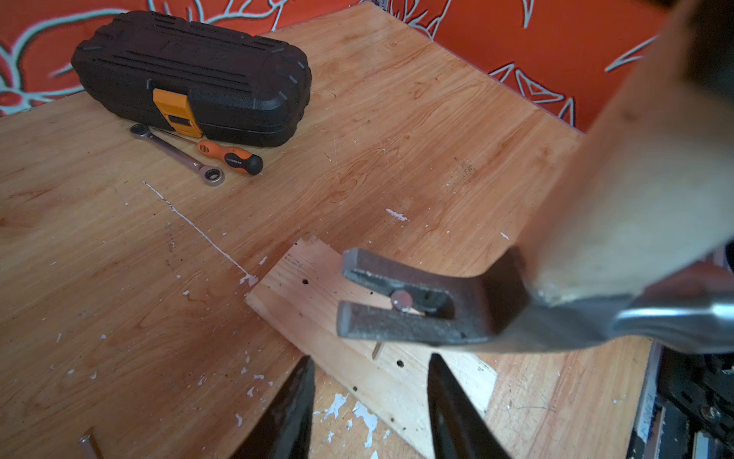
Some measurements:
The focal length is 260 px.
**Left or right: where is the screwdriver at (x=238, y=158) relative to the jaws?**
left

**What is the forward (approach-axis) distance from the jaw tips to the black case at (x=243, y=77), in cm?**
27.8

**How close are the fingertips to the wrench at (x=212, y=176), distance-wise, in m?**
0.305

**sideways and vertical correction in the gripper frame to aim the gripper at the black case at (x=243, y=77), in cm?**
left by 15.0 / up by 9.4

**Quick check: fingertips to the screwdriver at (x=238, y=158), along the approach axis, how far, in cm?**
23.7

